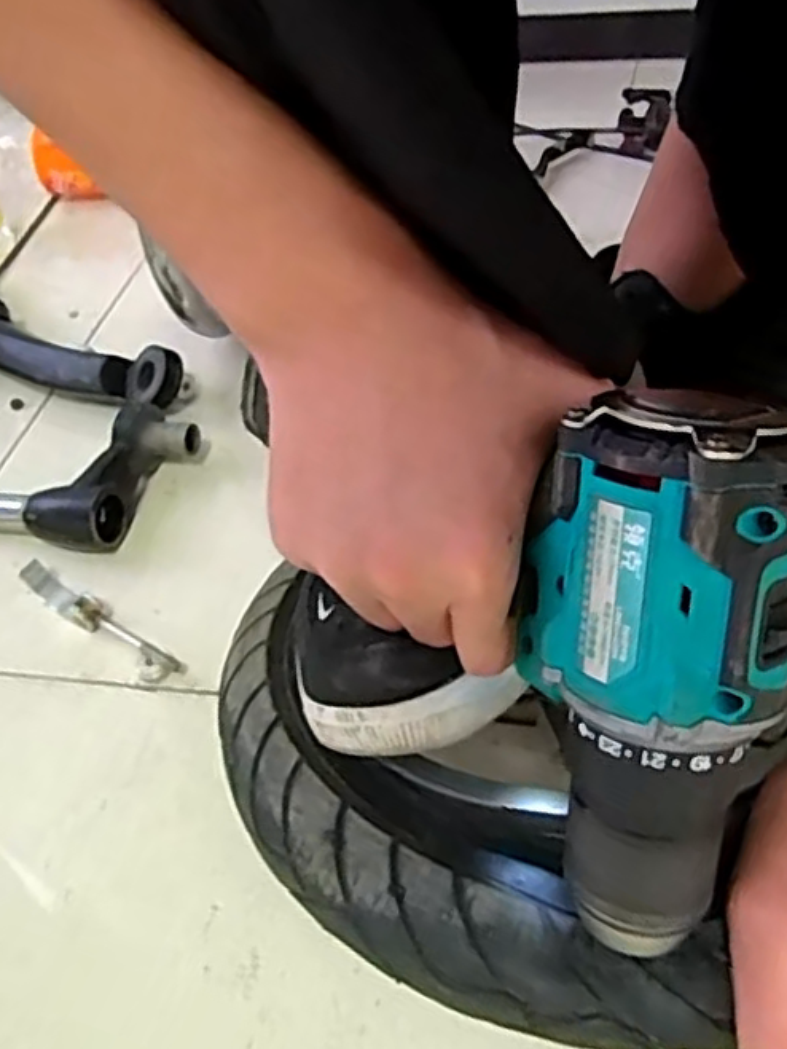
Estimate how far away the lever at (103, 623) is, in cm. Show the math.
Edges: (24, 565), (170, 677)
Physical span ~ 9.9 cm
Span in the image = sqrt((170 - 24)**2 + (677 - 565)**2) = 184 px
Focal length ~ 890 px
Depth = focal length * physical span / span in the image = 890 * 9.9 / 184 = 47.9 cm
